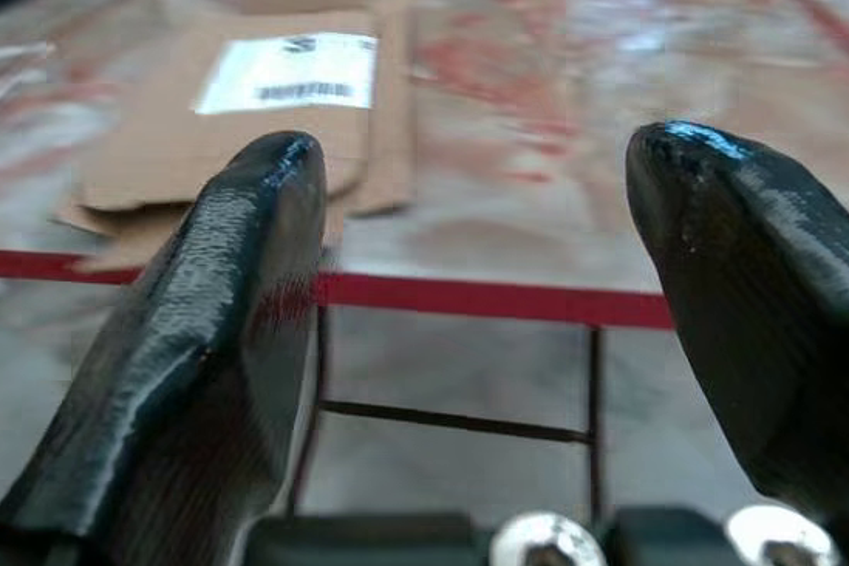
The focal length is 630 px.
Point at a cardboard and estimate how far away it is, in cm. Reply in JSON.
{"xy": [150, 167], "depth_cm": 28.8}
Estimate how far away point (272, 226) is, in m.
0.068
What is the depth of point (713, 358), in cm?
7.5
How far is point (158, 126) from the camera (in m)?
0.324
